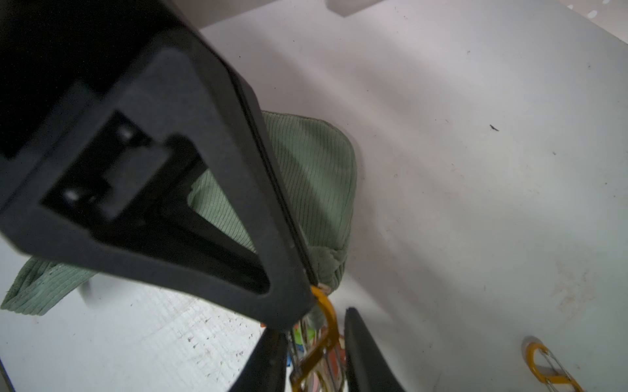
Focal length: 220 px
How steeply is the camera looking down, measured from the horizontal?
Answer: 73 deg
